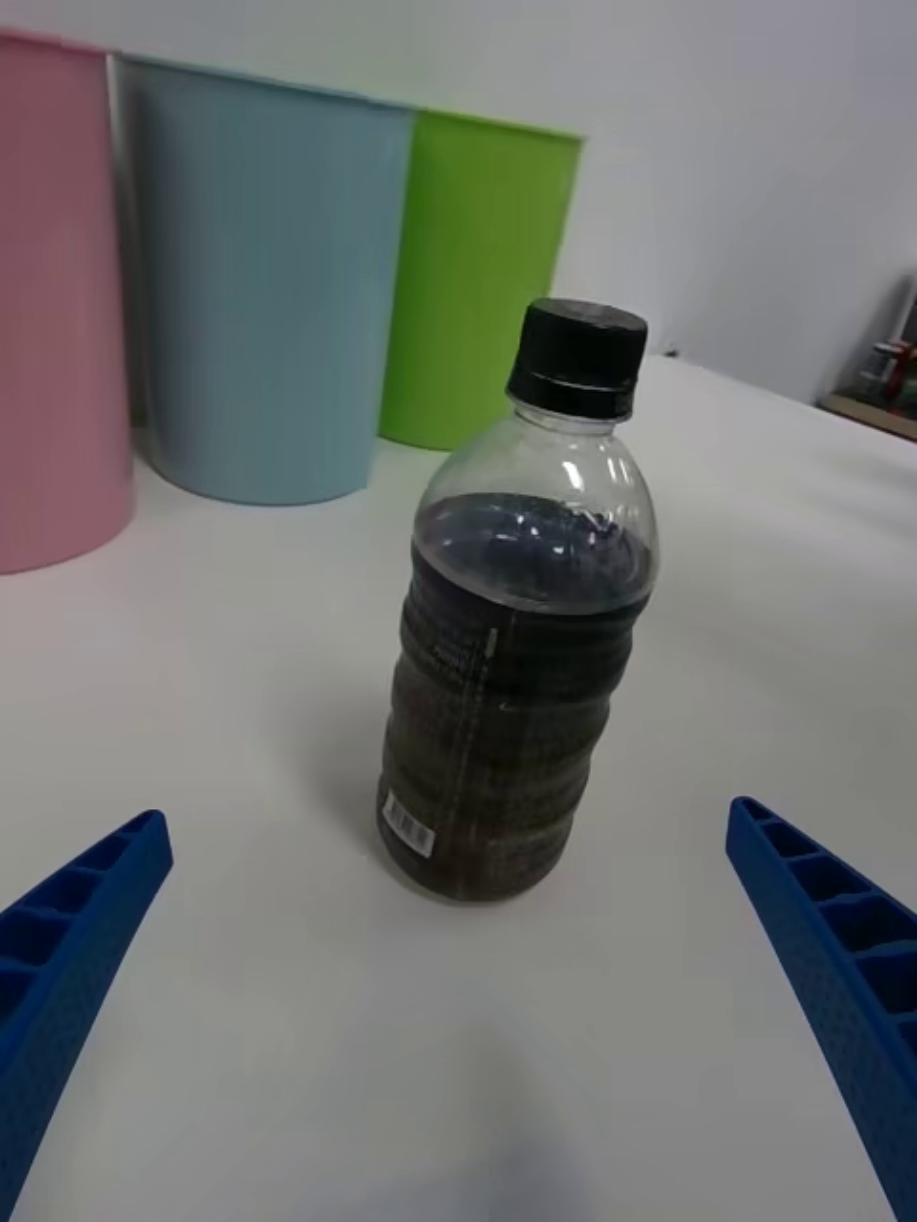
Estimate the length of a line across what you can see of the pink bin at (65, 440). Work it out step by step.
True size ≈ 22.0 cm
Opposite edges: (66, 46), (66, 558)
Size in pixels = 558 - 46 = 512 px
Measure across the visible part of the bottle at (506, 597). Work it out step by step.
True size ≈ 6.2 cm
Opposite edges: (412, 585), (637, 616)
Size in pixels = √((637 - 412)² + (616 - 585)²) = 227 px
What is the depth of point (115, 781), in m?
0.273
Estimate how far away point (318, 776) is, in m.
0.288
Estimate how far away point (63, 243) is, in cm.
32.0
